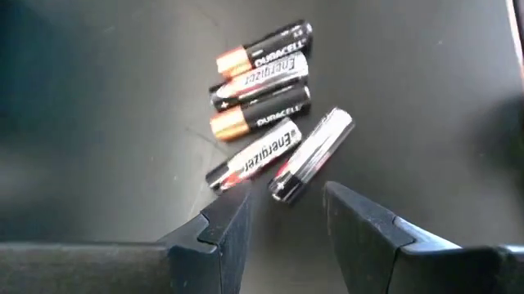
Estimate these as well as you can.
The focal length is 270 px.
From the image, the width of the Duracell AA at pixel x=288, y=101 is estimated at 0.012 meters.
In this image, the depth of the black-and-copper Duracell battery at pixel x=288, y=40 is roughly 0.135 meters.
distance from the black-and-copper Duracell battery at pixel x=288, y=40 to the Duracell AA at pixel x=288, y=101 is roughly 0.033 meters
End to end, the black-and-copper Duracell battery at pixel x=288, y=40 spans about 0.052 meters.
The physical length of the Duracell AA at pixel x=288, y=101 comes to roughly 0.051 meters.
